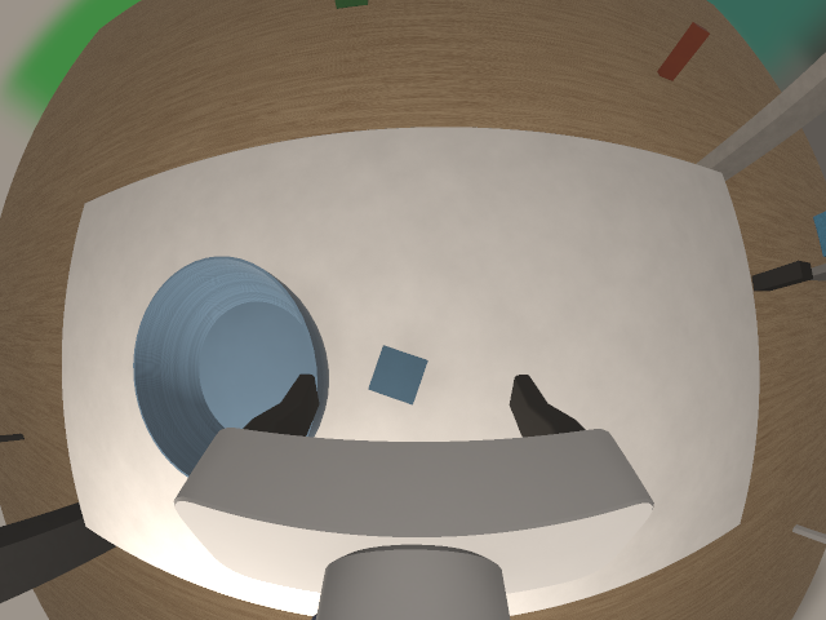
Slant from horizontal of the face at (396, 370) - 0 degrees
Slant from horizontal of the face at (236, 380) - 0 degrees
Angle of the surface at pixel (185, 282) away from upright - 3 degrees
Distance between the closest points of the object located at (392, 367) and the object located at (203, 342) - 0.033 m
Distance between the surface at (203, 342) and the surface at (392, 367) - 0.222 m
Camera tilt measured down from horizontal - 81 degrees
